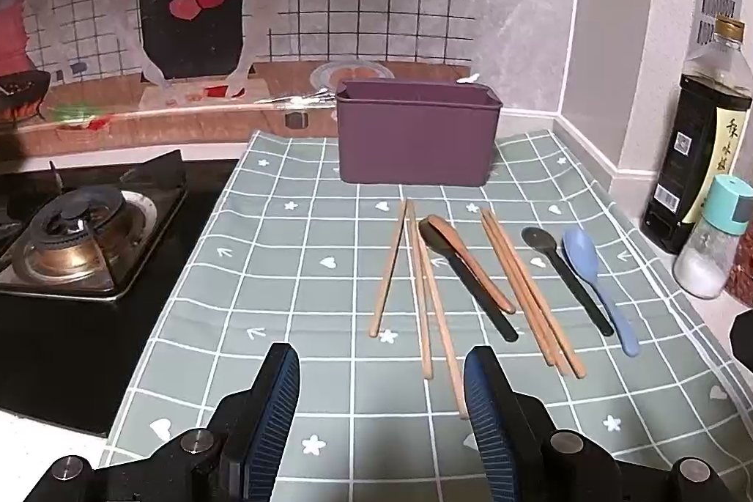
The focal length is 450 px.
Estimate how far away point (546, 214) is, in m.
0.490
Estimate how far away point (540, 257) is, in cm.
42.2
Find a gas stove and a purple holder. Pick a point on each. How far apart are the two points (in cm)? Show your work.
Gas stove: pixel (20, 295), depth ≈ 33.2 cm
Purple holder: pixel (403, 130), depth ≈ 49.7 cm
Gap across the image ≈ 41.5 cm
Depth gap = 49.7 - 33.2 = 16.5 cm
Distance = √(gap across the image² + depth gap²) = √(41.5² + 16.5²) = 44.7 cm
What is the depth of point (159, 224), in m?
0.427
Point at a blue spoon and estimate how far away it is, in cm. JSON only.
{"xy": [579, 245], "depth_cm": 40.9}
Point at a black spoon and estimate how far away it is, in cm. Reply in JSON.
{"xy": [538, 239], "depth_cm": 44.7}
